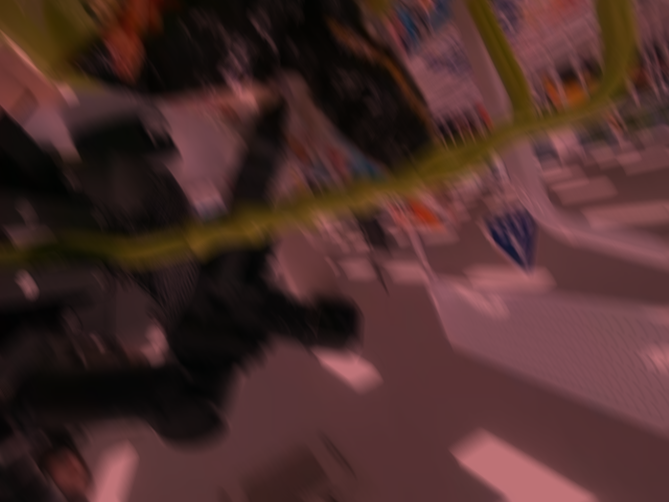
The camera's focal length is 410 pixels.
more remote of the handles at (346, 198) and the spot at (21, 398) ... The spot at (21, 398).
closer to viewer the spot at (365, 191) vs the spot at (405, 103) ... The spot at (365, 191).
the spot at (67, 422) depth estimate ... 40.4 centimetres.
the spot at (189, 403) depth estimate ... 38.7 centimetres.
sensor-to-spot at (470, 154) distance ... 14.5 centimetres.
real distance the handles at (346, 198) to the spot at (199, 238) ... 5.2 centimetres.
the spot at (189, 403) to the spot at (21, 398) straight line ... 17.2 centimetres.
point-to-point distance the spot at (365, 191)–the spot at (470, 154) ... 4.0 centimetres.
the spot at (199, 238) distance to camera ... 13.9 centimetres.
